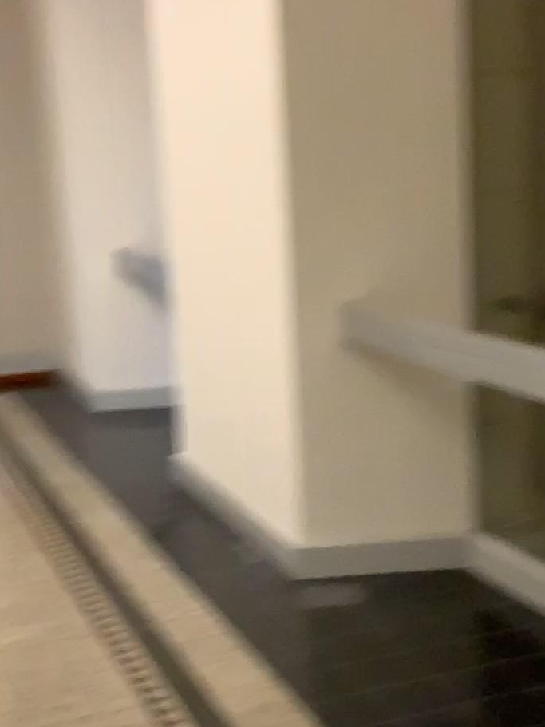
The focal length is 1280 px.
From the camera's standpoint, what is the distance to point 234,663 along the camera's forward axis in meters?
3.72

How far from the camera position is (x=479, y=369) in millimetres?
3402

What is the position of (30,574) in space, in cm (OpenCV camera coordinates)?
(-86, 75, 459)

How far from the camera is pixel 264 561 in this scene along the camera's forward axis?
182 inches

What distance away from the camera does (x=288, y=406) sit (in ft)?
14.5

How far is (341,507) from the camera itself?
449cm

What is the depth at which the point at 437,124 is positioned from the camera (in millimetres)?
4262

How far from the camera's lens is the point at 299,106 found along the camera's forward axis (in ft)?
13.9

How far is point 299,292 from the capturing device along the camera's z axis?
4322 millimetres

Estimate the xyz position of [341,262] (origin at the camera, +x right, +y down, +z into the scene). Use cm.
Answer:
(23, -34, 432)

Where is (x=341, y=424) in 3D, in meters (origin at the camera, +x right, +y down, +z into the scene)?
(0.24, 0.21, 4.42)

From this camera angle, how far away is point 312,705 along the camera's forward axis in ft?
11.2
